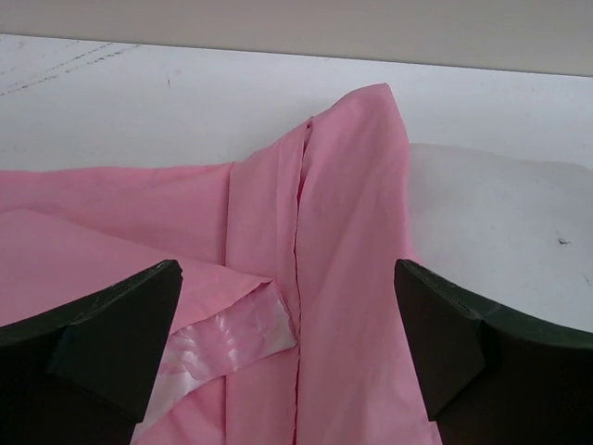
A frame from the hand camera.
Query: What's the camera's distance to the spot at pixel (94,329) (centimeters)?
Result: Around 9.0 centimeters
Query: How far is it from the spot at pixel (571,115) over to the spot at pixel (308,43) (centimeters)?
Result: Around 42.7 centimeters
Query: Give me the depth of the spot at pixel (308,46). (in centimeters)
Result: Around 52.1 centimeters
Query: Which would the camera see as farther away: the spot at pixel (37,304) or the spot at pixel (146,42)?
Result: The spot at pixel (146,42)
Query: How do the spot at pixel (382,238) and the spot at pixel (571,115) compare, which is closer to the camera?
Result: The spot at pixel (382,238)
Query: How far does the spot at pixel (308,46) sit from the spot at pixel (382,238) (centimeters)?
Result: Around 37.7 centimeters
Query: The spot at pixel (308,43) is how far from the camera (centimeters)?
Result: Around 51.5 centimeters
